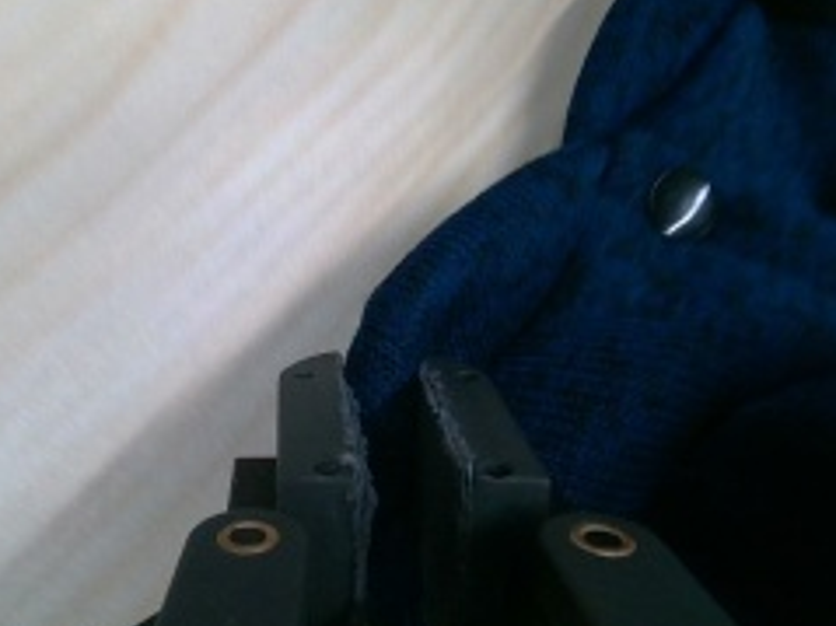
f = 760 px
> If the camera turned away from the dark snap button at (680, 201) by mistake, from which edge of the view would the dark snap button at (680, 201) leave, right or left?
right
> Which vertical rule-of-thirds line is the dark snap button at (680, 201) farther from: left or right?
left
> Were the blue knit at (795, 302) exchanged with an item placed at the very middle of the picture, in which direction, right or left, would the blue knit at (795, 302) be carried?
left
